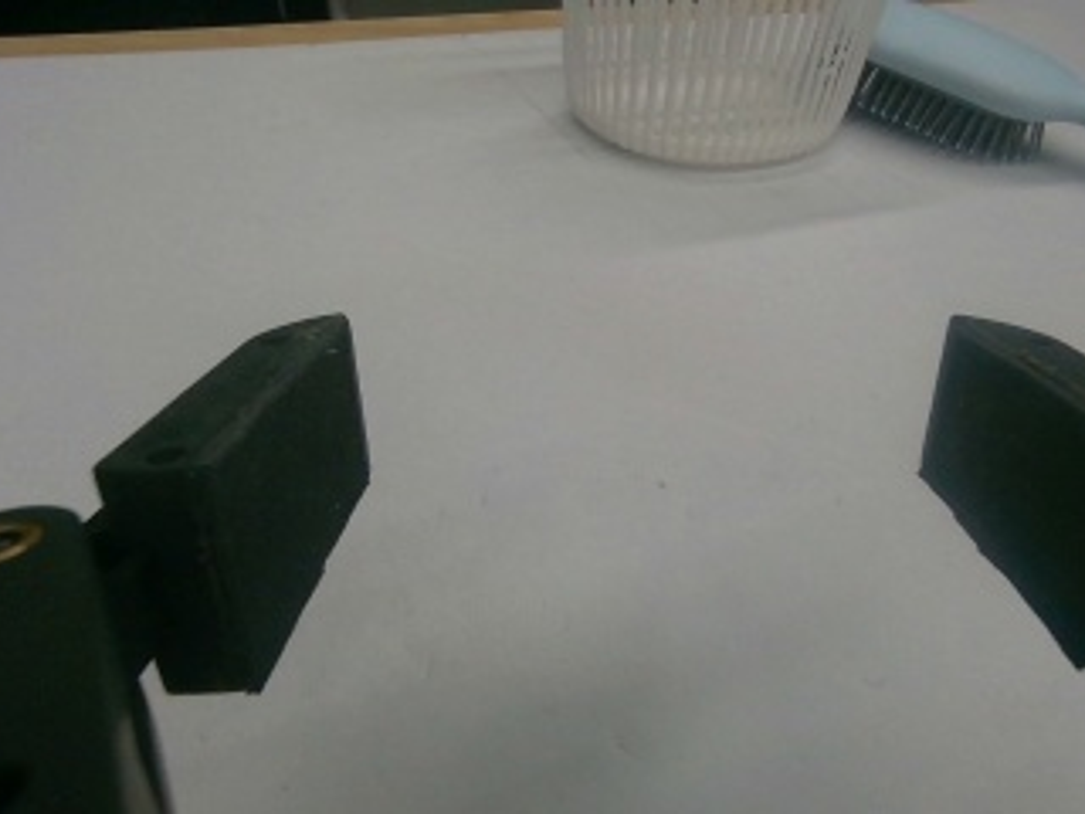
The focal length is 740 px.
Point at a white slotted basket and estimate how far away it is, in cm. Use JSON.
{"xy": [706, 79], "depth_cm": 27.4}
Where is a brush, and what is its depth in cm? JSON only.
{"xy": [961, 86], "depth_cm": 31.8}
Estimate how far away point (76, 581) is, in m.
0.060
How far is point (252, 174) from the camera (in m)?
0.263
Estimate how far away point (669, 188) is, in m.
0.289
